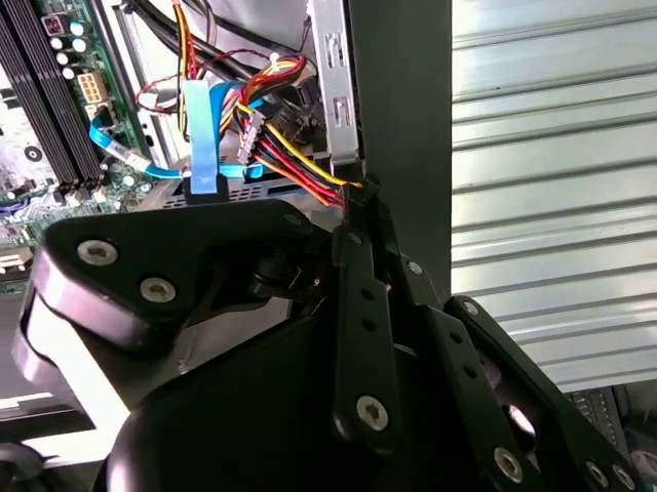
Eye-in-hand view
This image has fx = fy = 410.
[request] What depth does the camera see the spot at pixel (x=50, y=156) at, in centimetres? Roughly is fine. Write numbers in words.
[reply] thirty centimetres
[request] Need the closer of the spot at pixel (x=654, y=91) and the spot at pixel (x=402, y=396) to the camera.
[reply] the spot at pixel (x=402, y=396)
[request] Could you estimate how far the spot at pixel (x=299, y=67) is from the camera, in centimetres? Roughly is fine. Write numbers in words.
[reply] twenty-two centimetres
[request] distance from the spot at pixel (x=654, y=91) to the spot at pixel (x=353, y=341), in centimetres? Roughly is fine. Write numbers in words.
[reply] thirty-nine centimetres
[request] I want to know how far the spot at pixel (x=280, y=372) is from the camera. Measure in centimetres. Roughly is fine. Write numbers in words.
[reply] seven centimetres
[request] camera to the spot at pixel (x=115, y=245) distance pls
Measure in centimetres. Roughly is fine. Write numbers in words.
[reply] seven centimetres
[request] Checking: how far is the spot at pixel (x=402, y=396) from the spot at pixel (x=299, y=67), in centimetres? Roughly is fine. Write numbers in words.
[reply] nineteen centimetres
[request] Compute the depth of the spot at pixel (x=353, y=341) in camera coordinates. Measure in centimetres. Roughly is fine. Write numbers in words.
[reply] eight centimetres
